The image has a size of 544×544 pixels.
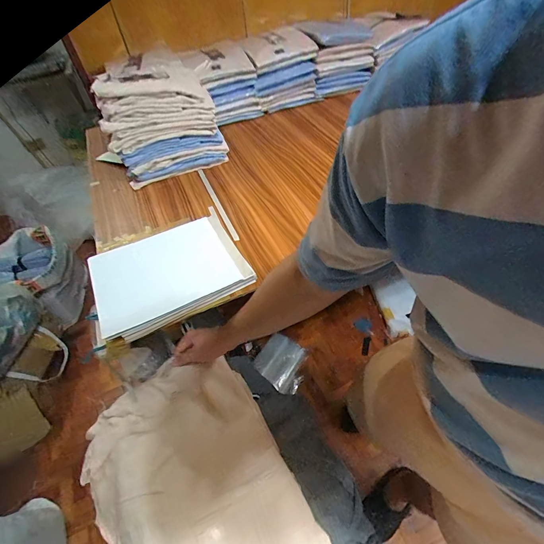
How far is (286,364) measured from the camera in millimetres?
1302

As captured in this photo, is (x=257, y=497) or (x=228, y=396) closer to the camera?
(x=257, y=497)

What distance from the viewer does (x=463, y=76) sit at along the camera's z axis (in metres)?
0.186

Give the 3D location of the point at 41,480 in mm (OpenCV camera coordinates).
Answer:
(-849, 770, 1133)

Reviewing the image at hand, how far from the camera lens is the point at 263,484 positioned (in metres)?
0.587

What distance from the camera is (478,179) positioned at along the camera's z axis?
0.192 metres

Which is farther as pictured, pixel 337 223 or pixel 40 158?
pixel 40 158

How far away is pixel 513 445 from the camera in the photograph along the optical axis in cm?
28.1

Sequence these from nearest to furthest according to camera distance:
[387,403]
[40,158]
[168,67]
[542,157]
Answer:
[542,157] → [387,403] → [168,67] → [40,158]

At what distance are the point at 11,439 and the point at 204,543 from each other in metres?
1.018

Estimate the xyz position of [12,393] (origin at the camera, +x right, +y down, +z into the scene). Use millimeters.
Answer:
(-924, 431, 1095)

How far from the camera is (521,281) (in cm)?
19.5

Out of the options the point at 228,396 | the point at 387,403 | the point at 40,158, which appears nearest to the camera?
the point at 387,403

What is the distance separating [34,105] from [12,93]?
74 mm

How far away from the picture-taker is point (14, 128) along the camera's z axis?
157.9 centimetres

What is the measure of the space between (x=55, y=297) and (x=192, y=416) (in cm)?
108.9

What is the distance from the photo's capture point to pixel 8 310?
3.500 ft

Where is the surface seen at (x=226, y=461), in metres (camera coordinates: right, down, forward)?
(-0.089, 0.372, 0.605)

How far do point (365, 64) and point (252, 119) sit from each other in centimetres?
45.2

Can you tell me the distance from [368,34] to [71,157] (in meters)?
1.716

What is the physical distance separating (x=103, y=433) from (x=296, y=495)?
1.339 ft

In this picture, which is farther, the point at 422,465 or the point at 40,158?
the point at 40,158

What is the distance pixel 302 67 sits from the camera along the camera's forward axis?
3.304ft
